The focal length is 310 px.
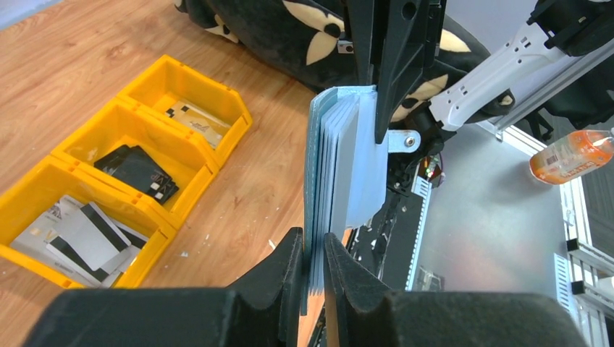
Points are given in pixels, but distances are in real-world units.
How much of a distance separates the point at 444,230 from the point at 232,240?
413 mm

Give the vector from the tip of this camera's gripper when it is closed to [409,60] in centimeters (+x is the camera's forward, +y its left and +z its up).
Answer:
(6.2, -6.7, 9.8)

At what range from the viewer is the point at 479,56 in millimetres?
536

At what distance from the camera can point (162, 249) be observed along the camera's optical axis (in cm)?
42.5

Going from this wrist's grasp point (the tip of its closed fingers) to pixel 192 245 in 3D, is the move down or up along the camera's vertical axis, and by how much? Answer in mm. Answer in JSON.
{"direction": "down", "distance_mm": 83}

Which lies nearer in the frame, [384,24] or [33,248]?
[384,24]

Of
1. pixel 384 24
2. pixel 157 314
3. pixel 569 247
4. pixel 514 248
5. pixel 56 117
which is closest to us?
pixel 157 314

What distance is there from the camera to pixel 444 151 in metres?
0.722

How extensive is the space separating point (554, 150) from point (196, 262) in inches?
33.19

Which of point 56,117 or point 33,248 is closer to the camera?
point 33,248

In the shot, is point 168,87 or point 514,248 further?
point 514,248

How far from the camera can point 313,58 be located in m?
0.562

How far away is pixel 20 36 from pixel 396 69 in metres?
0.637

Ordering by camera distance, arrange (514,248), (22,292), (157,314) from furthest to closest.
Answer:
(514,248) → (22,292) → (157,314)

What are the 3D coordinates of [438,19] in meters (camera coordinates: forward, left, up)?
(0.215, -0.087, 0.110)

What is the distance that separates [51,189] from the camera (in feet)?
1.346

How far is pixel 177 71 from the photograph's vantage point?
1.694 feet

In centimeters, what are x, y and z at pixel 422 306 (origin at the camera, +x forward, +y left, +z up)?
(3.3, -1.2, -1.4)

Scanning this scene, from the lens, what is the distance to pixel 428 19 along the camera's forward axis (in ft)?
0.694

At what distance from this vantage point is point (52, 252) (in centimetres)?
39.2

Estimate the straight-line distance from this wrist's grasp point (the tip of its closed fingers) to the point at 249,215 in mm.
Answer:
377

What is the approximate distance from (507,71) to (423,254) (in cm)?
33.7

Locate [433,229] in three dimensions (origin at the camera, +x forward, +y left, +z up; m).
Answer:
(0.617, -0.239, -0.104)

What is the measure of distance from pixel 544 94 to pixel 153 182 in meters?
0.755

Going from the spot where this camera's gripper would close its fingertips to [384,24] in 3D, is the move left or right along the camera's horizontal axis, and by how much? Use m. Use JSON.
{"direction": "right", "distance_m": 0.045}

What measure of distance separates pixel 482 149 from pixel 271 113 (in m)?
0.530

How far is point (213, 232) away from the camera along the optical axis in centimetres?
47.9
